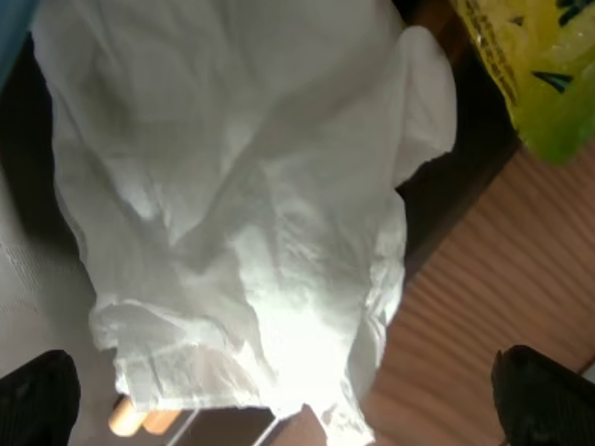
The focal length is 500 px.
### If the photo were rotated 90 degrees counterclockwise, would the crumpled white tissue appear above or below the yellow-green packet at (574, 16)?
below

### If I slice the image with a vertical cut through the gripper, which piece, left or right, would contain the yellow-green packet at (574, 16)?
right

### For someone being photographed and looking back at this camera, is the brown serving tray at (592, 242) on their right or left?
left

